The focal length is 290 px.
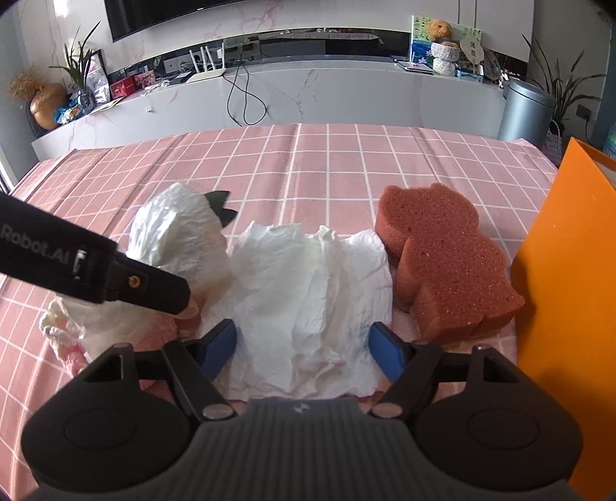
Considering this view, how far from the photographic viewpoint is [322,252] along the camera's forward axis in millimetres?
164

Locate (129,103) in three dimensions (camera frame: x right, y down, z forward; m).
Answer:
(-0.960, -0.860, 1.212)

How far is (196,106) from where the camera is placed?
1239 mm

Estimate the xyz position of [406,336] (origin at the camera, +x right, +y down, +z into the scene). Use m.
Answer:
(0.061, 0.046, 0.161)

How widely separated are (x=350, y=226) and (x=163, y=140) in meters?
0.346

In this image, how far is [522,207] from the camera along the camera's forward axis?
0.775ft

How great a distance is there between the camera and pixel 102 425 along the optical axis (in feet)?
0.156

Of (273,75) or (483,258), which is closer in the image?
(483,258)

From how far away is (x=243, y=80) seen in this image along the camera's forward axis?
113.4 centimetres

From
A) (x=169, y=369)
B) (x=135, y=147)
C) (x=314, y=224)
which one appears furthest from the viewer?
(x=135, y=147)

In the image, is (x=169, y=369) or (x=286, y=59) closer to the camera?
(x=169, y=369)

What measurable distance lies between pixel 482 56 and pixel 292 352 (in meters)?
1.640

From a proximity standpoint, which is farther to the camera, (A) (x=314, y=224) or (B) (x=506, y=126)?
(B) (x=506, y=126)

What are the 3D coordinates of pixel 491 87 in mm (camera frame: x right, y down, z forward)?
(890, -812, 971)

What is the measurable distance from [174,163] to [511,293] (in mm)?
374

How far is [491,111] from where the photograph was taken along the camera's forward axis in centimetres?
105.4

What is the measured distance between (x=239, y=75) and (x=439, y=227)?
1.311 meters

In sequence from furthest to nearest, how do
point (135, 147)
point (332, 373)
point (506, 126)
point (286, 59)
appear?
1. point (286, 59)
2. point (506, 126)
3. point (135, 147)
4. point (332, 373)

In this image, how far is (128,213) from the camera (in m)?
0.268

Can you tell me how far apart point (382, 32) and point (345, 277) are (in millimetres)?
1517

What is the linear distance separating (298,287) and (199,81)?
1407mm

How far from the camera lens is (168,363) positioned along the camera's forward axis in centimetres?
8.0

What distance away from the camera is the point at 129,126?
1.319 m
